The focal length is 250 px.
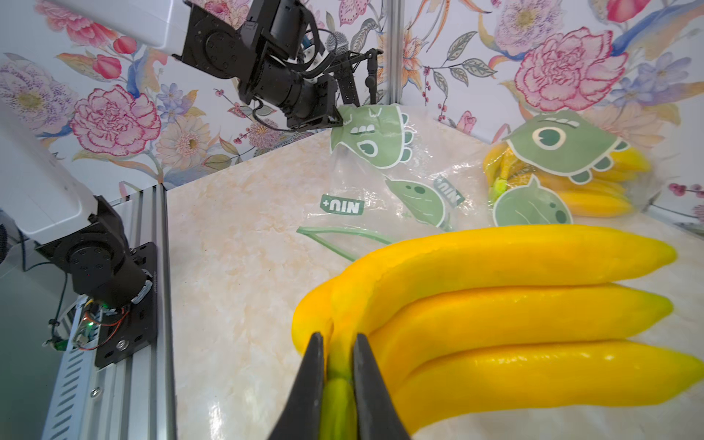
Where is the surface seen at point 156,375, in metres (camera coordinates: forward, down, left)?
(0.311, 0.195, 0.238)

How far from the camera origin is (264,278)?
39.6cm

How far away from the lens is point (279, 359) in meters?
0.31

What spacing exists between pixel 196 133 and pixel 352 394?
0.70 meters

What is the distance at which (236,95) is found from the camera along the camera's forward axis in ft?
2.06

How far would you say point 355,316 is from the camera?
0.322ft

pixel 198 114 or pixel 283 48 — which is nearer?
pixel 283 48

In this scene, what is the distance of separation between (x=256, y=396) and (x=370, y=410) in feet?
0.95

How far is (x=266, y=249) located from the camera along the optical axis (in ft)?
1.44

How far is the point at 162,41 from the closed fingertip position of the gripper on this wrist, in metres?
0.30

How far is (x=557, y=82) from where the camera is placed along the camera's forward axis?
45.9 cm

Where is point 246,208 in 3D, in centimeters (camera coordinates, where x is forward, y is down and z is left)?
(52.5, -0.6, 20.8)

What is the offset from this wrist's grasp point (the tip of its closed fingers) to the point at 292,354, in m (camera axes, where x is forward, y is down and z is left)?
(0.216, 0.119, 0.065)

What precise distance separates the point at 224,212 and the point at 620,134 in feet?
2.42

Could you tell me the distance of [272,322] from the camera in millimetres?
343

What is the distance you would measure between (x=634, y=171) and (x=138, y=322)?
76.1 cm

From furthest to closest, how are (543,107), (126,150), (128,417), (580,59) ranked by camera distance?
(126,150), (543,107), (580,59), (128,417)

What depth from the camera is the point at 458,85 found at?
2.083ft

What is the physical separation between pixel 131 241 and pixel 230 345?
33.6 centimetres

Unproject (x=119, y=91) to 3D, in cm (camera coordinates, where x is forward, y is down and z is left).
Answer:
(51.0, -23.0, 46.6)

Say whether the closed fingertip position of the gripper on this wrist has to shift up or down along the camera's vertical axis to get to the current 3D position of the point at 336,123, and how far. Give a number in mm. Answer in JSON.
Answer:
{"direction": "up", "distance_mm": 192}

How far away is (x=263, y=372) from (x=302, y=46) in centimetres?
40.4

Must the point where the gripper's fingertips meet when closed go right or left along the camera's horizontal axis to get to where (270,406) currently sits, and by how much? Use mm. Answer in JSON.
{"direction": "left", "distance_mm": 82}

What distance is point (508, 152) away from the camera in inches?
16.85

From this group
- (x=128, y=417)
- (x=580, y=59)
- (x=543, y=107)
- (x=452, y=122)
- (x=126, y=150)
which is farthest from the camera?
(x=452, y=122)

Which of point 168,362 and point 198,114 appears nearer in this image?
point 168,362

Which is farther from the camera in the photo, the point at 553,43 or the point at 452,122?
the point at 452,122
